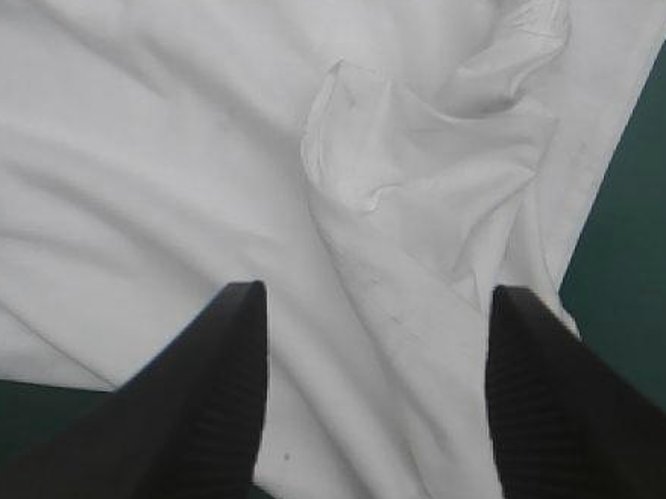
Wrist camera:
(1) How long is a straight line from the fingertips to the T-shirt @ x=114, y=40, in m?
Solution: 0.246
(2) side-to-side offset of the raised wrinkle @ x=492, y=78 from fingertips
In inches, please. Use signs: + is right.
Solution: +1.7
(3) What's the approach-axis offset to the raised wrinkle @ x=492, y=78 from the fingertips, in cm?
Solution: 15.9
